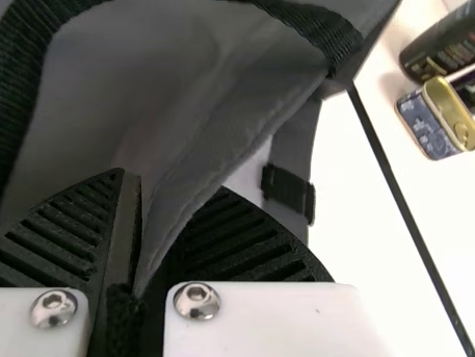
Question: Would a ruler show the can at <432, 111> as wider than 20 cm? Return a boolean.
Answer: false

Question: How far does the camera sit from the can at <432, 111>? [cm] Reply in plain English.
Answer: It's roughly 49.3 cm from the lens.

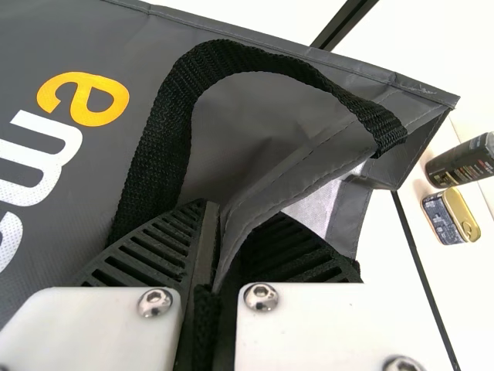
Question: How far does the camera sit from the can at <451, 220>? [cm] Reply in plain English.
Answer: It's roughly 51.5 cm from the lens.

